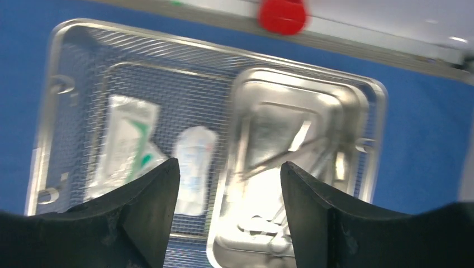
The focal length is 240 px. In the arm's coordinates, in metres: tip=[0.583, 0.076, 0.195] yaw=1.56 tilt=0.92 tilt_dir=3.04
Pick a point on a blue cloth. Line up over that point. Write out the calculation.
Blue cloth: pixel (430, 100)
Spot straight below the gripper: (215, 155)
Error right in the picture ≈ 0.317 m
Error up in the picture ≈ 0.080 m
Picture right, in the arm's axes = (cos(yaw), sin(yaw)) = (cos(1.56), sin(1.56)) = (0.011, 1.000)
Picture up, in the arm's axes = (-sin(yaw), cos(yaw)) = (-1.000, 0.011)
Move = error right * picture right + error up * picture up = 0.317 * (0.011, 1.000) + 0.080 * (-1.000, 0.011) = (-0.077, 0.318) m
Goal = tip + move = (0.583, 0.076) + (-0.077, 0.318) = (0.506, 0.394) m
Distance to move = sqrt((-0.077)^2 + 0.318^2) = 0.327 m
Lined up before moving (within 0.02 m)? 0.327 >= 0.02, so no
